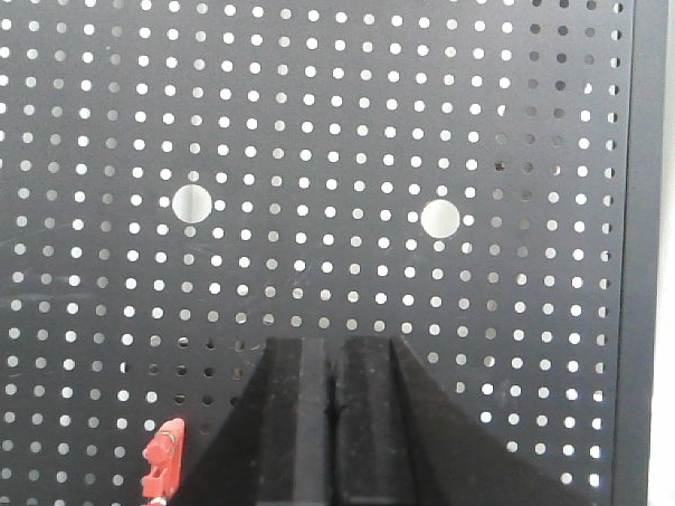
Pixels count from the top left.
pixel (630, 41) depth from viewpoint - 13.0 in
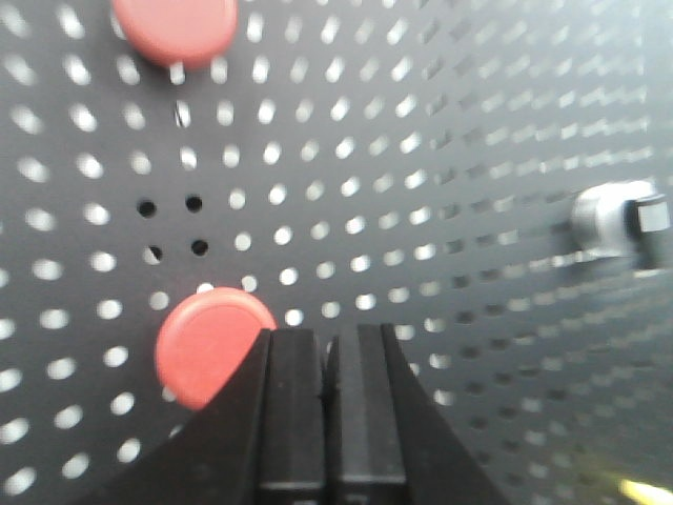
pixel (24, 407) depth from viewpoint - 6.6 in
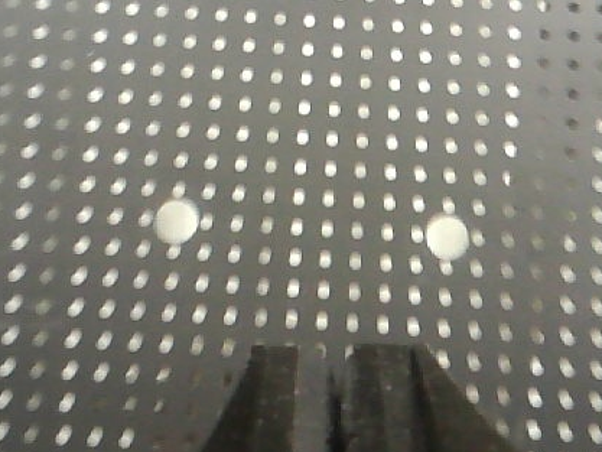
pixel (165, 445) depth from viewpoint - 14.4 in
